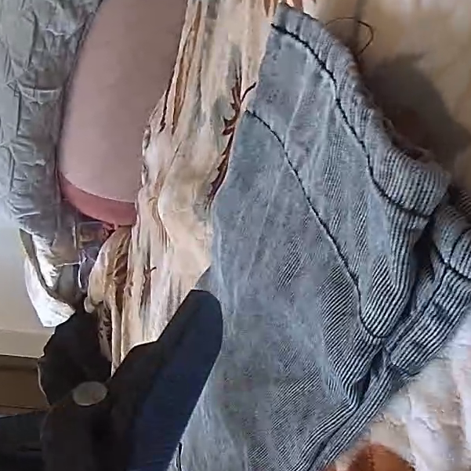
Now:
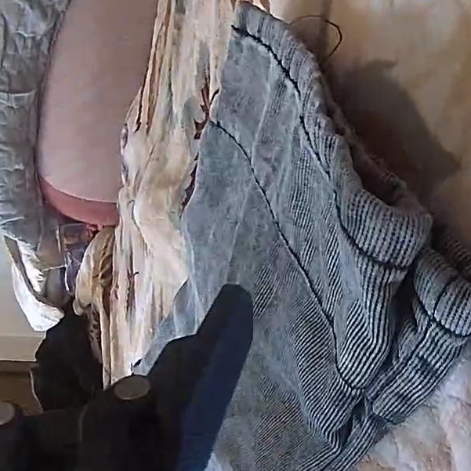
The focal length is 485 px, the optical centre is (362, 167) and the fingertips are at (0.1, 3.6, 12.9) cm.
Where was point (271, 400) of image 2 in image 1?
[291, 368]
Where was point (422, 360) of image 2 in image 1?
[438, 307]
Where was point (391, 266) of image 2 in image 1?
[415, 213]
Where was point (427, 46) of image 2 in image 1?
[449, 42]
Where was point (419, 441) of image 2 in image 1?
[431, 394]
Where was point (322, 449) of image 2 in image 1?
[339, 408]
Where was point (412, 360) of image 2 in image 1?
[429, 308]
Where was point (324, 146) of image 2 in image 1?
[360, 119]
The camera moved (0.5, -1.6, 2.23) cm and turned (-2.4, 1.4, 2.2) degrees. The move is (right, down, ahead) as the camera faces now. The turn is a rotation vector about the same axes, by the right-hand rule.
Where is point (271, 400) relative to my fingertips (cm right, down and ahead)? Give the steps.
In image 1: (291, 368)
Lens distortion: too large to triangulate
Depth by eye ≈ 18.9 cm
Right of the camera ≈ -3.9 cm
Down from the camera ≈ 10.0 cm
From the fingertips = (right, down, depth) − fingertips = (-3.9, 10.0, 18.9) − (0.1, 3.6, 12.9) = (-4.0, 6.4, 6.0) cm
Between the fingers? no
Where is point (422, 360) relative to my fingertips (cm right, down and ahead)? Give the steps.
In image 1: (438, 307)
Lens distortion: too large to triangulate
Depth by eye ≈ 12.2 cm
Right of the camera ≈ 1.6 cm
Down from the camera ≈ 5.2 cm
From the fingertips = (right, down, depth) − fingertips = (1.6, 5.2, 12.2) − (0.1, 3.6, 12.9) = (1.5, 1.6, -0.7) cm
Between the fingers? maybe
